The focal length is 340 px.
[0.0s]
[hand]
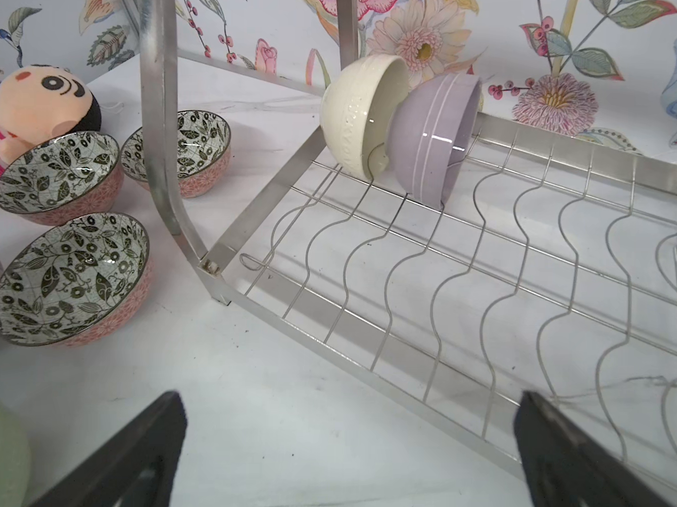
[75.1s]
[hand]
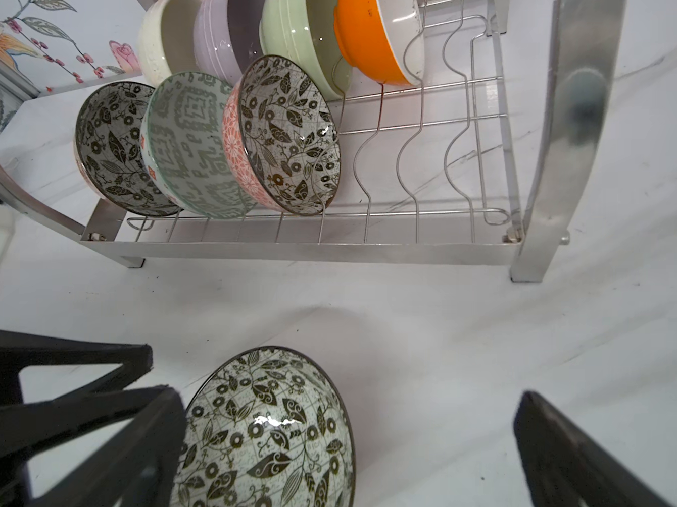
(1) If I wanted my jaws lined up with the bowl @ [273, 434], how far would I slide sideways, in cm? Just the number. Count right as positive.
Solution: -5.0
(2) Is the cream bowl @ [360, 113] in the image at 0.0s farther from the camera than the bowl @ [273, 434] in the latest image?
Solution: Yes.
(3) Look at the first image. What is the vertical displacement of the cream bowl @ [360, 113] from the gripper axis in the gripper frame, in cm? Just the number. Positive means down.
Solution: -3.2
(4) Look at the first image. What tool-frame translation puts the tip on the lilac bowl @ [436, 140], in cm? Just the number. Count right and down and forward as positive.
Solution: [7.2, -2.0, 19.6]
